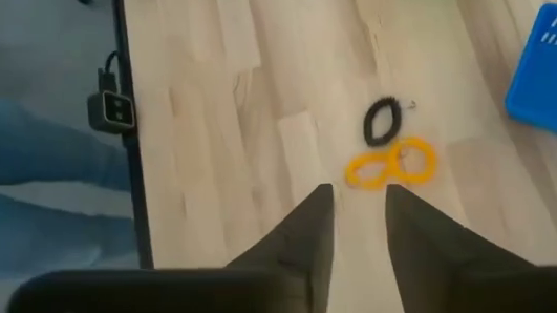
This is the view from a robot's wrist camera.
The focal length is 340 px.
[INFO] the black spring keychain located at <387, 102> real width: 43 mm
